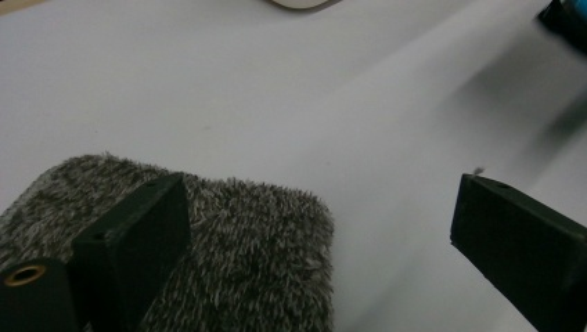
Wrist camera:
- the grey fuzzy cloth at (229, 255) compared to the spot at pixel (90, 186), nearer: The grey fuzzy cloth at (229, 255).
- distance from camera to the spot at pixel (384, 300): 133 mm.
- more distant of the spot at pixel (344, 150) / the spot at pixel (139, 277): The spot at pixel (344, 150).
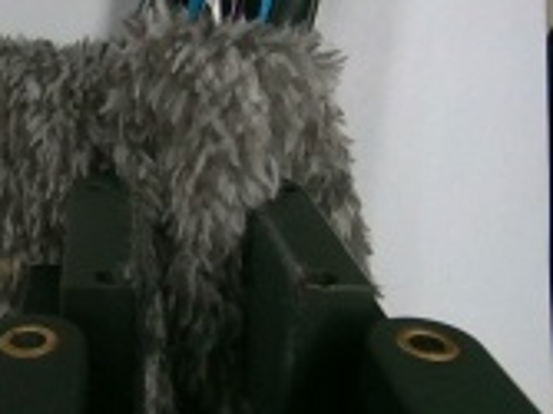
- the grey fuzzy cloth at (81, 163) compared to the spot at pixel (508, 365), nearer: The grey fuzzy cloth at (81, 163).
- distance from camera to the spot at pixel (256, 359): 87 mm.
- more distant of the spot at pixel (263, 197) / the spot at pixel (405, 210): The spot at pixel (405, 210).
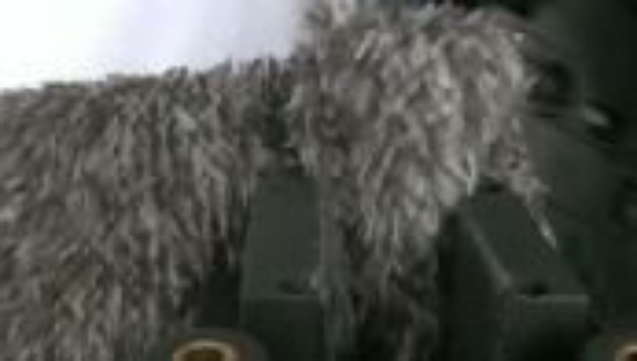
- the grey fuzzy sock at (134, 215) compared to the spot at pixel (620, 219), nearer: The grey fuzzy sock at (134, 215).
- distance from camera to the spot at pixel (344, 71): 98 mm.
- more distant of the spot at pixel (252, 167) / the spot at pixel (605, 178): The spot at pixel (605, 178).
